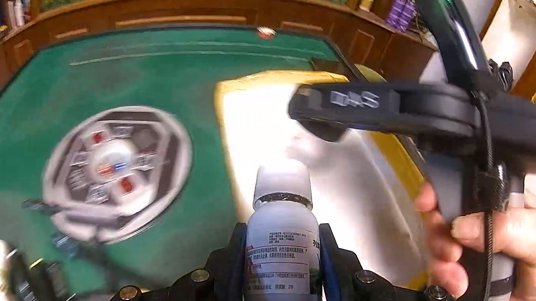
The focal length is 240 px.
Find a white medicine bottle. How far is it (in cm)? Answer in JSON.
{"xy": [281, 249], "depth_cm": 9.1}
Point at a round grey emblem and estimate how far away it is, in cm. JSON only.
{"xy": [116, 166], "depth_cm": 21.0}
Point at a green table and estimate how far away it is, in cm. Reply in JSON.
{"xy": [146, 79], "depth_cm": 31.0}
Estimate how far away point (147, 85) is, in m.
0.30
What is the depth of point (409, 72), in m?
1.28
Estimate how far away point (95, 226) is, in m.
0.17
